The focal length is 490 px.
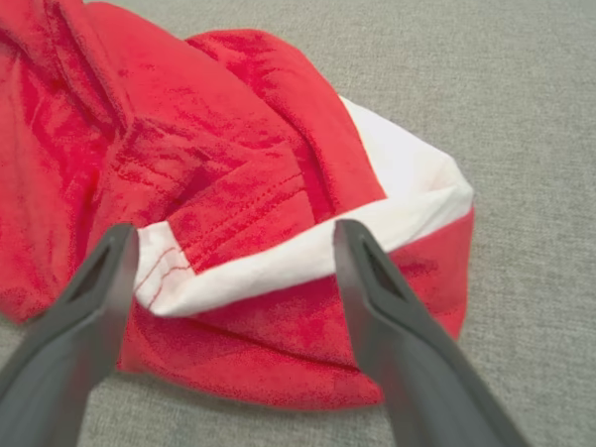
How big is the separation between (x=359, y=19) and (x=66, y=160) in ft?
0.729

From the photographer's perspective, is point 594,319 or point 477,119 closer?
point 594,319

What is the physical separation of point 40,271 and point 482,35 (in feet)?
0.891

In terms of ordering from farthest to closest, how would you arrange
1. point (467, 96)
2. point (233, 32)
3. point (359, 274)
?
point (467, 96) > point (233, 32) > point (359, 274)

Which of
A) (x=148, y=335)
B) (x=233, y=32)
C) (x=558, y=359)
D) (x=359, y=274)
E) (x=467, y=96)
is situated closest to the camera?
(x=359, y=274)

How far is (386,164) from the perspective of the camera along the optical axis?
0.645 feet

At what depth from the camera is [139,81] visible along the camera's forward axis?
0.596ft

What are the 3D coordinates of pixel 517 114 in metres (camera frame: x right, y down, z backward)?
(0.099, -0.051, -0.240)

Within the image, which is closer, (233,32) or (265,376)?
(265,376)

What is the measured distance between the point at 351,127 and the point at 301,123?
0.070 feet

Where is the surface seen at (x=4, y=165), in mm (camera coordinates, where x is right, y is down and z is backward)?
(-120, -24, -184)

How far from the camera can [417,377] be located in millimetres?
75

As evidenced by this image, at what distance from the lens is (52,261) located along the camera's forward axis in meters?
0.153

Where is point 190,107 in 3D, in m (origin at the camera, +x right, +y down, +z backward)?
(-0.041, -0.044, -0.181)

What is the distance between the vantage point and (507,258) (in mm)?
186

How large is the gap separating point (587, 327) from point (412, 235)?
7.1cm

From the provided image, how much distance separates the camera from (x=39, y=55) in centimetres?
18.7

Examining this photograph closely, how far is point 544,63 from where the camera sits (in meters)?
0.272

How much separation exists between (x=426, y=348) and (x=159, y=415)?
0.349ft

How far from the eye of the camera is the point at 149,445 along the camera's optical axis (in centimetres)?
14.9

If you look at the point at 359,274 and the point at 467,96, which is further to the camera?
the point at 467,96

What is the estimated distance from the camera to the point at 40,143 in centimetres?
17.6
